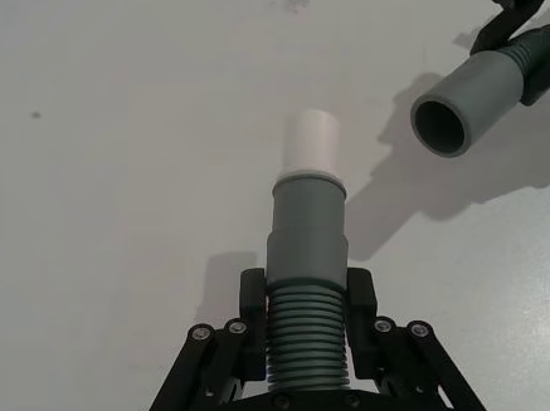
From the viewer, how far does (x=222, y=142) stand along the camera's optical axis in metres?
0.286

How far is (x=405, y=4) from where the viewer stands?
1.206ft

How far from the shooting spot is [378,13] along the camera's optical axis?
1.183 ft

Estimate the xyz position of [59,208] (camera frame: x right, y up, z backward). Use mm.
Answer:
(-110, -1, -256)

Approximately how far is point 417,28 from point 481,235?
0.569 ft

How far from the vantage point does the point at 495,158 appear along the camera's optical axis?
276mm

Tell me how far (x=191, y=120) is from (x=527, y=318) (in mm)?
208

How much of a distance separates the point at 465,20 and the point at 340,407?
1.091 ft

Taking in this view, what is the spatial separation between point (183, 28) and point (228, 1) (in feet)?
0.142

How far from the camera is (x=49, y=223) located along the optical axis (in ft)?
0.822

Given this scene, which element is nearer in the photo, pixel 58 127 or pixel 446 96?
pixel 446 96

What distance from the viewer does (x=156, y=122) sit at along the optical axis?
0.959 feet

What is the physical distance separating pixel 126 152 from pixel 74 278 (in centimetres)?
7.9

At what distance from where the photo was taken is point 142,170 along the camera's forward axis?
27.2cm

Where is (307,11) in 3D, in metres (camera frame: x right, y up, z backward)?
(0.024, 0.139, -0.359)

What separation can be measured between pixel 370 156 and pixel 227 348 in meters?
0.173

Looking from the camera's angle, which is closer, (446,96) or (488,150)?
(446,96)

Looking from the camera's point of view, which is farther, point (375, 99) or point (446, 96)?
point (375, 99)

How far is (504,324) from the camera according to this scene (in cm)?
22.5

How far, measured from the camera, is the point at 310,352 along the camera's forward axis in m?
0.144

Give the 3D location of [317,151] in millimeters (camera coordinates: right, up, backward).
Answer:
(14, 18, -164)
